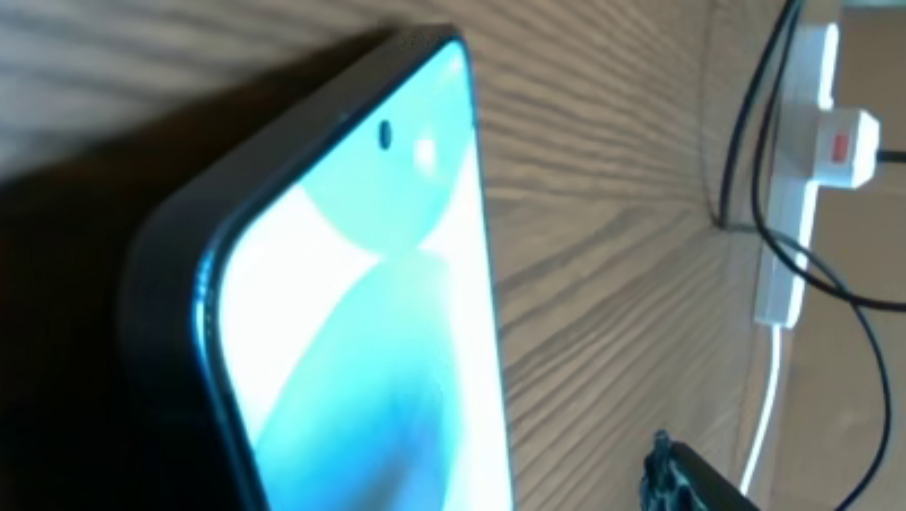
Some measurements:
Q: Does pointing the jaws straight at the phone require an upward or a downward shift in the gripper camera image?
A: To point right at the phone, the image-frame shift for the gripper is up.
Q: am i left of the phone
A: No
Q: Estimate depth: the phone. Round it.
A: The z-distance from the camera to the phone is 7 centimeters.
